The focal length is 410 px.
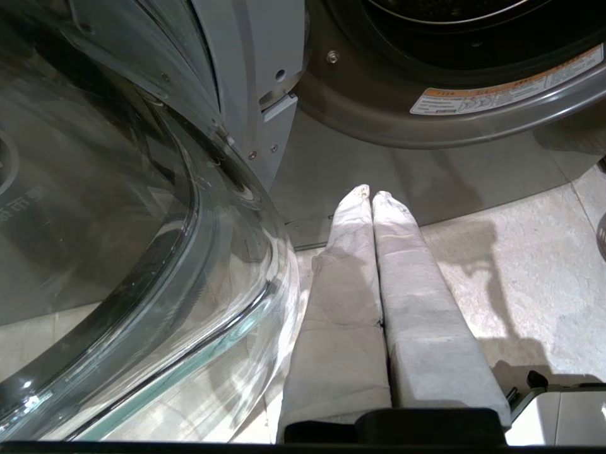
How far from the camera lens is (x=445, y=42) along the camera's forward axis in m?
0.46

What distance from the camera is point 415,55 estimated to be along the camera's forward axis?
0.42 meters

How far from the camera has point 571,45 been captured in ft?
1.45

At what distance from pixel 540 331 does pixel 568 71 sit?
425 mm

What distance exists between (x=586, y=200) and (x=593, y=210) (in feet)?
0.08

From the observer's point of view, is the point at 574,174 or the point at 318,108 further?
the point at 574,174

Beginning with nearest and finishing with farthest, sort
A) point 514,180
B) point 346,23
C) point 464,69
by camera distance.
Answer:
point 346,23 < point 464,69 < point 514,180

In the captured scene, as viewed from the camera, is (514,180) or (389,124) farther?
(514,180)

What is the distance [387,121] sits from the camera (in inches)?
18.22

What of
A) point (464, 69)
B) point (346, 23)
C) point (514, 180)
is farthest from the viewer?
point (514, 180)

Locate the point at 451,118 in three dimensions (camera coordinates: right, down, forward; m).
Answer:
(0.182, -0.133, 0.491)

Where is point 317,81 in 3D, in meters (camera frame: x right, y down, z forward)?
(0.015, -0.140, 0.395)

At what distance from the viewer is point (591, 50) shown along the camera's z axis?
1.476 ft

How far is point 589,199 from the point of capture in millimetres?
754

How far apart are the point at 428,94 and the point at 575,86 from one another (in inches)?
7.67

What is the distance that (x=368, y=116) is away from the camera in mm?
448

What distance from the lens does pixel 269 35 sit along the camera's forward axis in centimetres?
25.0

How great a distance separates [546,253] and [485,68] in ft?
1.40

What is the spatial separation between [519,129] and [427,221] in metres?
0.27

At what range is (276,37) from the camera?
0.25 m

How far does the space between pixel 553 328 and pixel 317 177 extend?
1.622 feet

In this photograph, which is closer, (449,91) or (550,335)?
(449,91)

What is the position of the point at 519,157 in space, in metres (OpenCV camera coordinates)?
(0.323, -0.104, 0.589)
